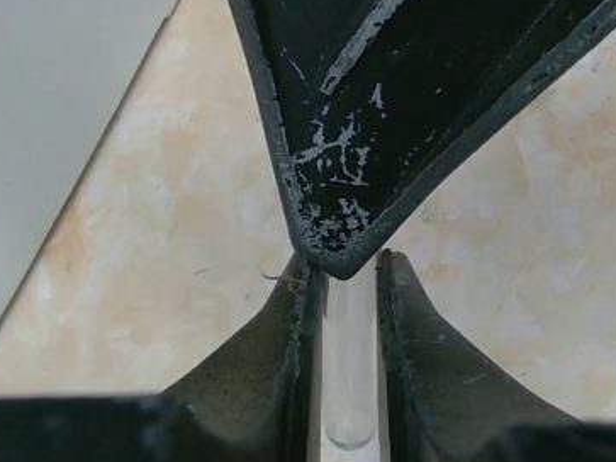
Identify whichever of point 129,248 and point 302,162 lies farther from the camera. Point 129,248
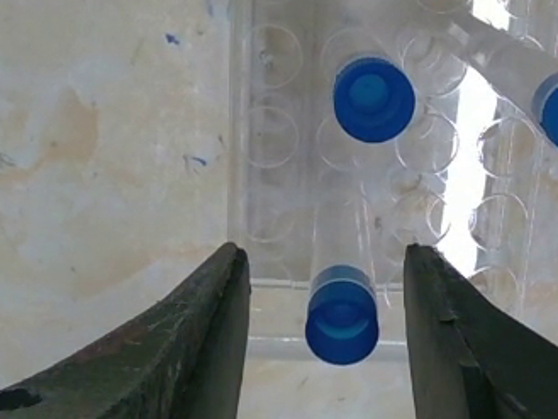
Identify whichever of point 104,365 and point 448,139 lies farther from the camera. Point 448,139
